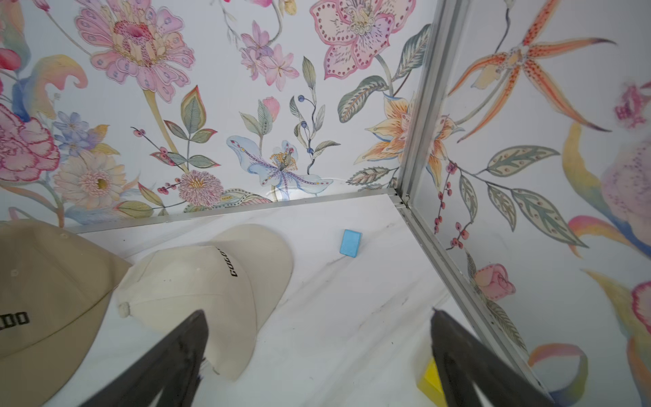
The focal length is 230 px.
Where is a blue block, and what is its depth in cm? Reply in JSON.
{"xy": [351, 239], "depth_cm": 39.3}
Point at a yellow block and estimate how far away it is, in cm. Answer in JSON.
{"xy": [430, 386], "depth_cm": 23.7}
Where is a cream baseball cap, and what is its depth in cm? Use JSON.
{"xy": [227, 277], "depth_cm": 29.0}
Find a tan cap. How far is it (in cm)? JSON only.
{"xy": [59, 274], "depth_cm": 30.6}
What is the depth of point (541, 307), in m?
0.29
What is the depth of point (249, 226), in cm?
44.4
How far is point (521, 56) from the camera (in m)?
0.29
